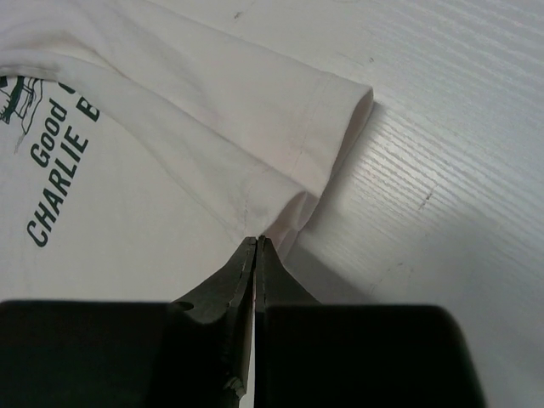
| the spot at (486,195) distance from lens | 0.141 meters |
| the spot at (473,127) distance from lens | 0.144 meters |
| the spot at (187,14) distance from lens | 0.219 meters |
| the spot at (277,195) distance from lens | 0.160 meters |
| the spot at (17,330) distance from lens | 0.032 meters |
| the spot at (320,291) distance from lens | 0.171 meters |
